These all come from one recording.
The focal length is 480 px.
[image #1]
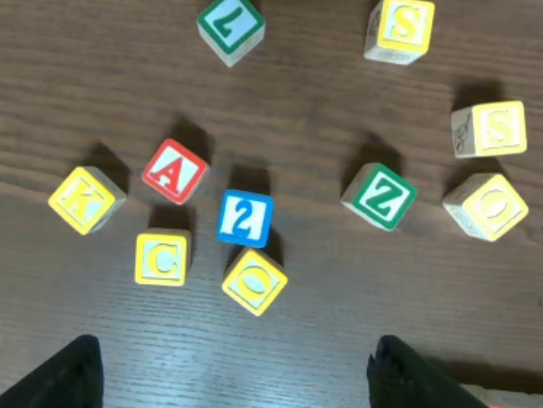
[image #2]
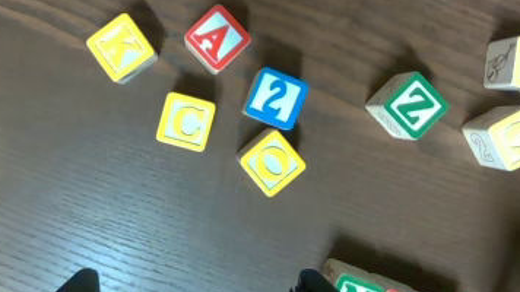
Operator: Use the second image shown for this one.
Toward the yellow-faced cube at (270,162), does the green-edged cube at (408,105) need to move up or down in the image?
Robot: Down.
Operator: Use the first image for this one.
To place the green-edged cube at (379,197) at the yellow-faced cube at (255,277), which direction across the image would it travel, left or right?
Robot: Left.
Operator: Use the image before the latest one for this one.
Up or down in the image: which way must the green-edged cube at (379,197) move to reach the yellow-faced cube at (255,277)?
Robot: Down.
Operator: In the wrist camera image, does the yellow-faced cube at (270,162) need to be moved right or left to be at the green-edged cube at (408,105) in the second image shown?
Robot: Right.
